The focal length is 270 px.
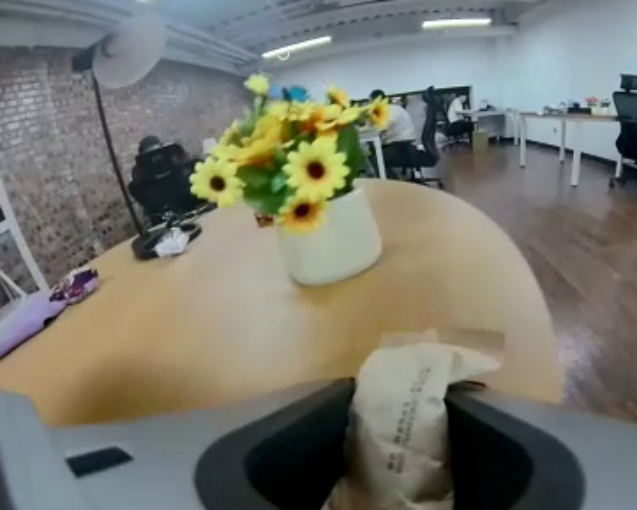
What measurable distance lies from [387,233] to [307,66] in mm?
6182

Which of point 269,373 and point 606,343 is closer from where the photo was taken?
point 269,373

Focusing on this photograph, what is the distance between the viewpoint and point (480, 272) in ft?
0.653

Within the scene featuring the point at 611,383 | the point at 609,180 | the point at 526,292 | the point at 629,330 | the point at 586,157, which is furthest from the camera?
the point at 586,157

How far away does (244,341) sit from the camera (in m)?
0.212

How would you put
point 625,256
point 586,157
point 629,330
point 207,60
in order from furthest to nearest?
point 207,60 > point 586,157 > point 625,256 > point 629,330

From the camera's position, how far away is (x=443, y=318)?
0.170 meters

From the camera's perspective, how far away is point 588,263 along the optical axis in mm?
986

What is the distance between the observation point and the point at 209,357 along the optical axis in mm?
207

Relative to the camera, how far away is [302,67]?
5.093 meters

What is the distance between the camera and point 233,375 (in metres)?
0.183

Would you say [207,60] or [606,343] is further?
[207,60]

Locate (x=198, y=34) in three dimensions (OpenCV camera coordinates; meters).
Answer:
(-1.850, -3.007, 3.117)

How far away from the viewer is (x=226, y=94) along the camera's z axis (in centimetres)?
468.3

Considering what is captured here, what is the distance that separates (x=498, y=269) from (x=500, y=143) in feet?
19.894

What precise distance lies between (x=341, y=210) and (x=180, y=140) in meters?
4.084

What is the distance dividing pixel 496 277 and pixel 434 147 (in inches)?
113.17

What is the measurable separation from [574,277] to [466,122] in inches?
205.99

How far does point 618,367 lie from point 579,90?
170.21 inches

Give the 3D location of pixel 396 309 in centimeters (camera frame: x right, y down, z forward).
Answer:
(5.8, 4.2, 19.4)

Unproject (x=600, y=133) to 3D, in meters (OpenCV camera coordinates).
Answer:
(3.833, -1.780, 2.212)

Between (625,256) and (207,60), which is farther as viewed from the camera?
(207,60)

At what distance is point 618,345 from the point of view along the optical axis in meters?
0.579
